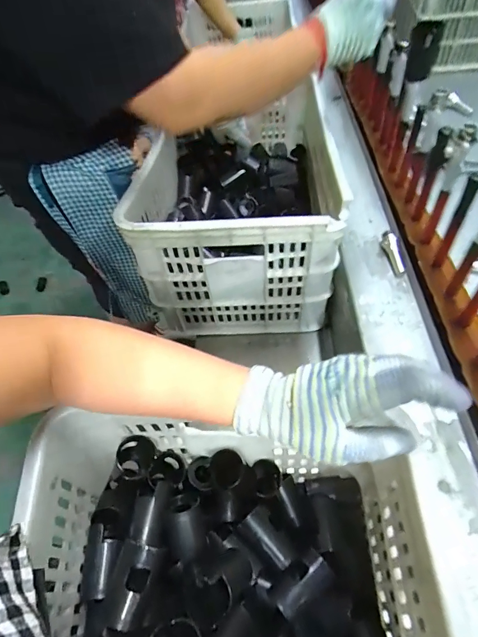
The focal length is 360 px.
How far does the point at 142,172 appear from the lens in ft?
1.99

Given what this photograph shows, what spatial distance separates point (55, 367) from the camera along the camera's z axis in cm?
28.5

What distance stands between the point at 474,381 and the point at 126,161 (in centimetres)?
59.9

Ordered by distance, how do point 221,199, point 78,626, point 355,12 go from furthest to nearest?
point 221,199 → point 355,12 → point 78,626

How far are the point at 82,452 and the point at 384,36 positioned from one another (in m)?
0.84

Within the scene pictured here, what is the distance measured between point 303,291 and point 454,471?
34.5 centimetres

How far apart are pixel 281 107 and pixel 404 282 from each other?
0.59m

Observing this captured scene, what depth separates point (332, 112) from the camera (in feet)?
2.88

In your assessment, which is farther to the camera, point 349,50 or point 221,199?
point 221,199

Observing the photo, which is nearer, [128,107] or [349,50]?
[128,107]

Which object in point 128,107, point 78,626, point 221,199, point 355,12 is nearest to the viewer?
point 78,626

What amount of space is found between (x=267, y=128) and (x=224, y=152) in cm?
13.5

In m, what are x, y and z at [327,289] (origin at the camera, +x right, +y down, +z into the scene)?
(0.154, -0.051, 0.629)

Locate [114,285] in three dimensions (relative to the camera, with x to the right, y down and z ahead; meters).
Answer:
(-0.270, -0.071, 0.786)

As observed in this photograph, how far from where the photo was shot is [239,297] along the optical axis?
2.105 ft

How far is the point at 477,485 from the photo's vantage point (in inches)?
14.73

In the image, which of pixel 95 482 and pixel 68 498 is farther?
pixel 95 482

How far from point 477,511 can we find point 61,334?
1.418ft

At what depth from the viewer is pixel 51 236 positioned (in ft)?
2.42

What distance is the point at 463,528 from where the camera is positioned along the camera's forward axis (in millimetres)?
357

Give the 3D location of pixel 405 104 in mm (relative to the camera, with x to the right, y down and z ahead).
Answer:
(271, -347, 587)

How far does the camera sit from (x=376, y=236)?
2.012 feet

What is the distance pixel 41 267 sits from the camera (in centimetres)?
177.4
